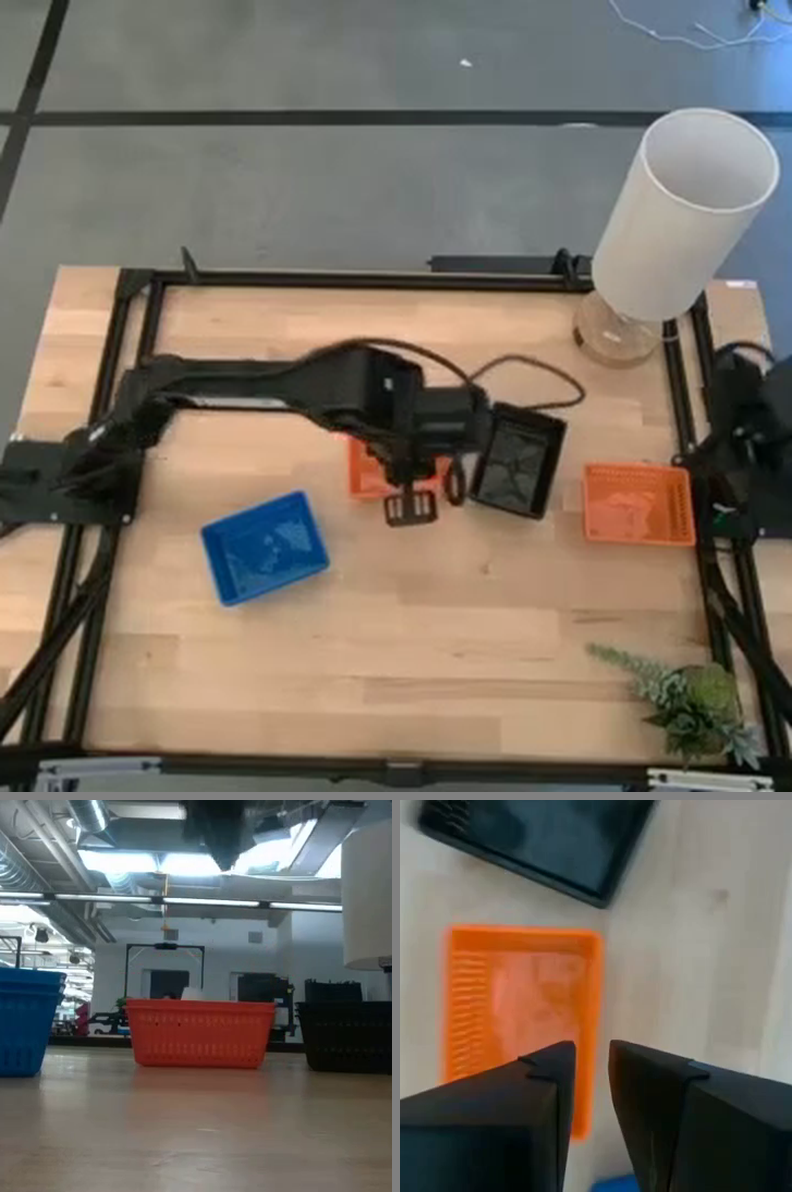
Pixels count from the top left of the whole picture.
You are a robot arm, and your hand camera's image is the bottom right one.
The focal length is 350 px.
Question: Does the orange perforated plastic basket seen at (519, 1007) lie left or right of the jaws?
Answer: left

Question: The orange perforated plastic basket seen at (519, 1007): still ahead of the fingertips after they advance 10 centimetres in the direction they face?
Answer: Yes.

